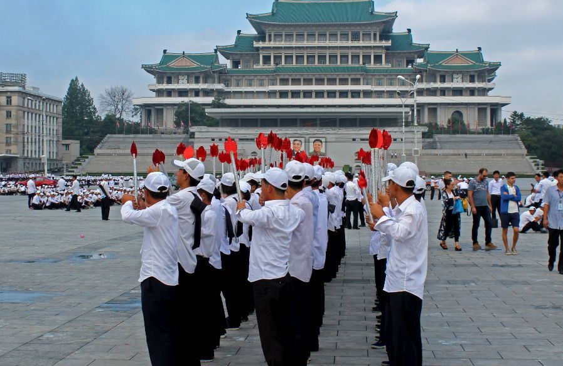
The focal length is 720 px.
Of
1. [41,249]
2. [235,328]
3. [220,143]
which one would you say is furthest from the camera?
[220,143]

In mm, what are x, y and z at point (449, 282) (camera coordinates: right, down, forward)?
(2214, 1317, 9619)

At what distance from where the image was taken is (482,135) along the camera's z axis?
64.1 m

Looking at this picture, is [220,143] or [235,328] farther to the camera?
[220,143]

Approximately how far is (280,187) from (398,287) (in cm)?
102

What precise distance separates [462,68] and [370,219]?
72319 mm

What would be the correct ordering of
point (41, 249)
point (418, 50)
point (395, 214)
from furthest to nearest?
point (418, 50)
point (41, 249)
point (395, 214)

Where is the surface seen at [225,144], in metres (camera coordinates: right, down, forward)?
(-0.51, -0.35, 6.55)

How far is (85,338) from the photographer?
20.5 ft

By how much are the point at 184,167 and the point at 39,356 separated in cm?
187

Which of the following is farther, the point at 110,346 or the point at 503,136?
the point at 503,136

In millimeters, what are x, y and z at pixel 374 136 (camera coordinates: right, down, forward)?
(776, -386, 6053)

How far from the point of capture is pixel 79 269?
34.4 ft

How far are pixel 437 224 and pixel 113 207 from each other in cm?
1631

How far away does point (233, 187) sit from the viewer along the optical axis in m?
7.24

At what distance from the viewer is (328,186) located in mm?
10145

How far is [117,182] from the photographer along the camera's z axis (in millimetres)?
43024

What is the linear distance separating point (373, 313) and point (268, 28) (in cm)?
6584

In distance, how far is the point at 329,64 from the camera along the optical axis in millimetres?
71718

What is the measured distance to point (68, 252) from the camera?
41.5 feet

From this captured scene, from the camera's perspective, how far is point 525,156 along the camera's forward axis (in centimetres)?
5947

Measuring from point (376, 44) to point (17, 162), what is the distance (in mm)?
40124

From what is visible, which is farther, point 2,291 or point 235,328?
point 2,291
